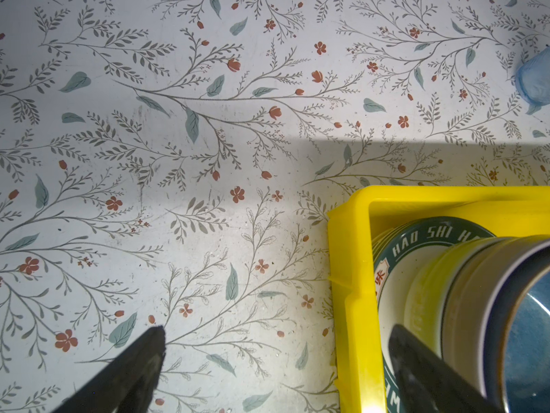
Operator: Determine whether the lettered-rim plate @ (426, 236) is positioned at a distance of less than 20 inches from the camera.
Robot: yes
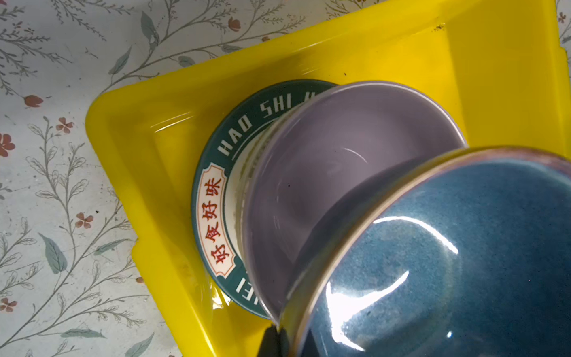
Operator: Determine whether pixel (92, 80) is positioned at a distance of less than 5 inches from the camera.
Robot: no
